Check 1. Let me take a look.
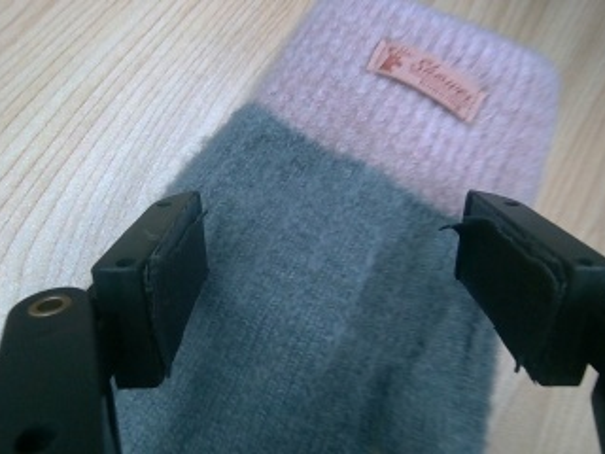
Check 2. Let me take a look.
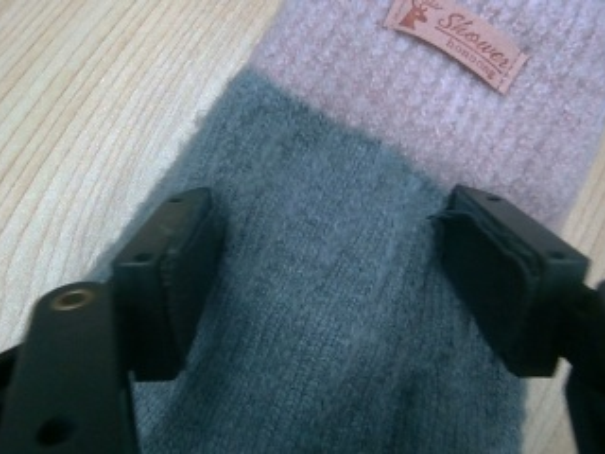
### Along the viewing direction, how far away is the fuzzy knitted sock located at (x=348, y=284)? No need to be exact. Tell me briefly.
It's roughly 4 inches from the lens.

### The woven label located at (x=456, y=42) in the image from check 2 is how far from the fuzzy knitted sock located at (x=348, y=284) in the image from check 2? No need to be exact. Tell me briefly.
My estimate is 3 inches.

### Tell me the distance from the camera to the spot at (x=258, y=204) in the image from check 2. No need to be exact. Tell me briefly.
About 4 inches.

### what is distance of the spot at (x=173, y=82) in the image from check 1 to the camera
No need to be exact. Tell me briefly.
That's 6 inches.

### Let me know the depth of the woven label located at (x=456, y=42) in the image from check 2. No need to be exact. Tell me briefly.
4 inches or so.

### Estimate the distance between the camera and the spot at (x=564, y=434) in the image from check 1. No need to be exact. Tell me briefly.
Close to 5 inches.

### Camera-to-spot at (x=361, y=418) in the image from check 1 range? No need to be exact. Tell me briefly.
4 inches.

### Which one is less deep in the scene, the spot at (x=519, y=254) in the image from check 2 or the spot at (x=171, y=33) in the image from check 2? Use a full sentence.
The closer one is the spot at (x=519, y=254) in the image from check 2.

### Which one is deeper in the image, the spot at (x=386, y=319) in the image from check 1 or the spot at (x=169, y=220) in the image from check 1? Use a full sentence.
I'd go with the spot at (x=386, y=319) in the image from check 1.

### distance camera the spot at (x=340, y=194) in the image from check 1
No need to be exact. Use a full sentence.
The camera is 5 inches from the spot at (x=340, y=194) in the image from check 1.

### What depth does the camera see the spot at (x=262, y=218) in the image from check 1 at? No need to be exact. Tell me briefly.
Somewhere near 5 inches.

